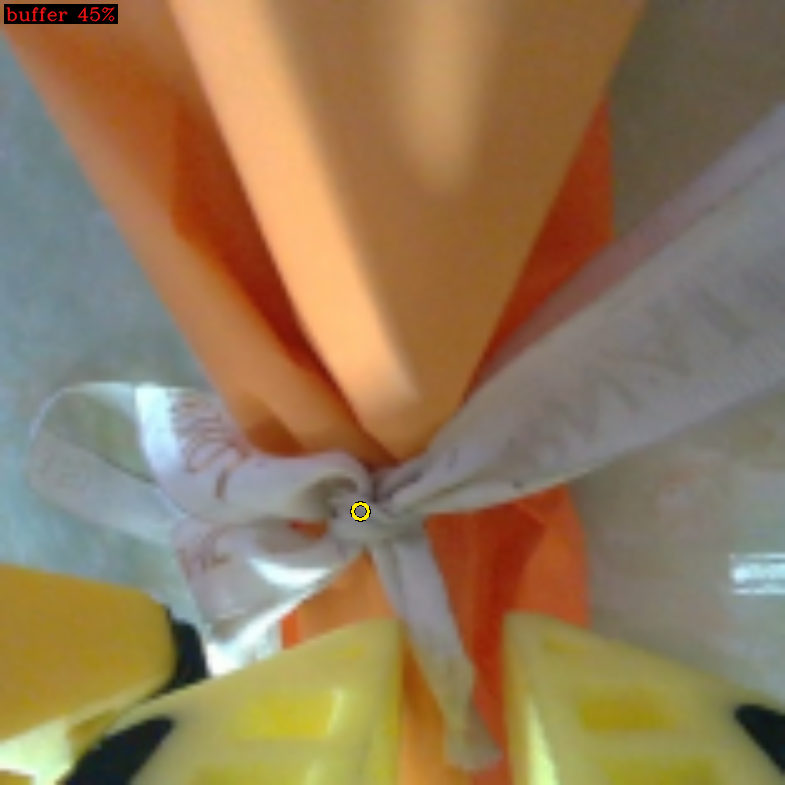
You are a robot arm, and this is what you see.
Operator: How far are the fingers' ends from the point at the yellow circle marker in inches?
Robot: Looks like 0.9 in.
